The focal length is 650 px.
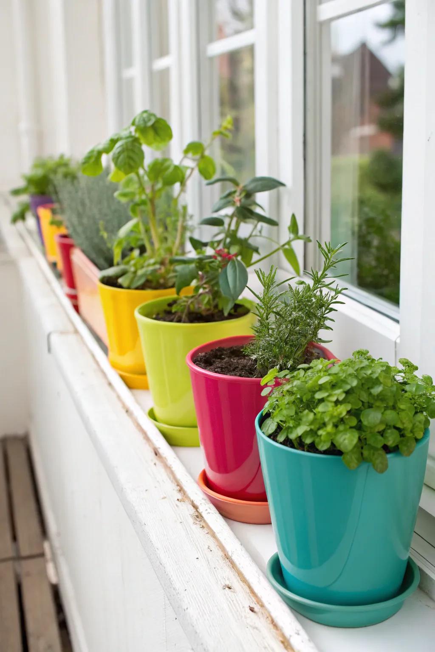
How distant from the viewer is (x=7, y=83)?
12.3 ft

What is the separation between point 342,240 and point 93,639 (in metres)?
0.99

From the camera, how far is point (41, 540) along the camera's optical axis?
2.29 m

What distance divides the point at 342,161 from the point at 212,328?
42cm

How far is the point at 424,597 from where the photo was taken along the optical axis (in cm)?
61

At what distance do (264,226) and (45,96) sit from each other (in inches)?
105

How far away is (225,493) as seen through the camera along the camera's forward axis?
76cm

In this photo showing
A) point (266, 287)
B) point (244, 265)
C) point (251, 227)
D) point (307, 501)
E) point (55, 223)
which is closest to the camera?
point (307, 501)

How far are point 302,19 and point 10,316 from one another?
224cm

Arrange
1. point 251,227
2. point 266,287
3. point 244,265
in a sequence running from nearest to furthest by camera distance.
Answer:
point 266,287, point 244,265, point 251,227

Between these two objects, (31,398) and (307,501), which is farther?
(31,398)

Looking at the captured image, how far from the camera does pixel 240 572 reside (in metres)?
0.62

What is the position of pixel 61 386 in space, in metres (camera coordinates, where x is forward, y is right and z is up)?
(1.64, -0.39, -0.15)

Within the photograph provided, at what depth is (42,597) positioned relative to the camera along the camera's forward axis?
6.56 feet

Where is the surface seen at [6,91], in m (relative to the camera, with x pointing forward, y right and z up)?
(3.75, -1.22, 1.35)

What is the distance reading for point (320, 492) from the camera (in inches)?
20.7

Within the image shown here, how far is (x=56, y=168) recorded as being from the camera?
7.68ft

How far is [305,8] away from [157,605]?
0.83m

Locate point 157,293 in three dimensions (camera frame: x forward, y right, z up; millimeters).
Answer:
(1128, -103, 56)

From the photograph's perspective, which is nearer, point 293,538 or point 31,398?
point 293,538

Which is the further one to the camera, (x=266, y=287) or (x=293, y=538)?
(x=266, y=287)

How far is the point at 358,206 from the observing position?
3.65 feet

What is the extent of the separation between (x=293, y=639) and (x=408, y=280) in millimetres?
368
